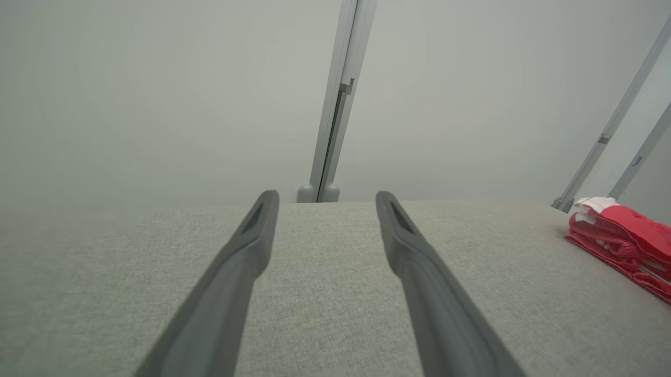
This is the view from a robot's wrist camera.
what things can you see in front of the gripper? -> red and white cloth, grey surface, pale panels, metal posts
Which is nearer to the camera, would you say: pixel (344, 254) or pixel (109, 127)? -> pixel (344, 254)
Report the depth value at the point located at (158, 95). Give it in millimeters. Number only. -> 451
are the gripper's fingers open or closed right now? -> open
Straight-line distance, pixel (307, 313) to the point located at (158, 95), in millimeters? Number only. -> 466
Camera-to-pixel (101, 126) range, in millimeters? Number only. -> 443
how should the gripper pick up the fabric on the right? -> pinch the whole stack gently so it stays neat
